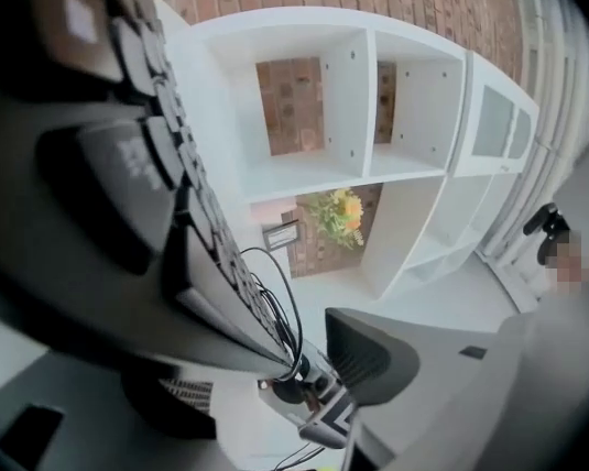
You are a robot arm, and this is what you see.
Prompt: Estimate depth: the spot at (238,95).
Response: Depth: 315 millimeters.

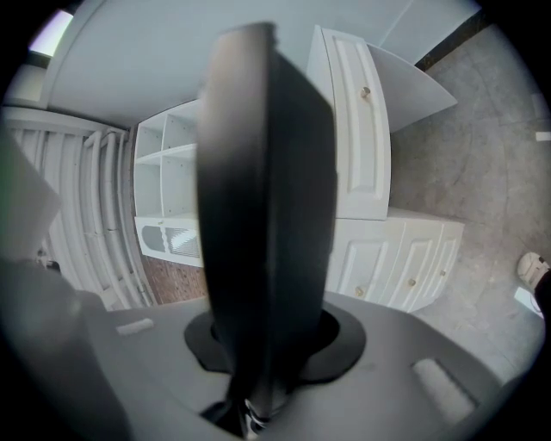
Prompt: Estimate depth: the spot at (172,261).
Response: Depth: 714 millimeters.

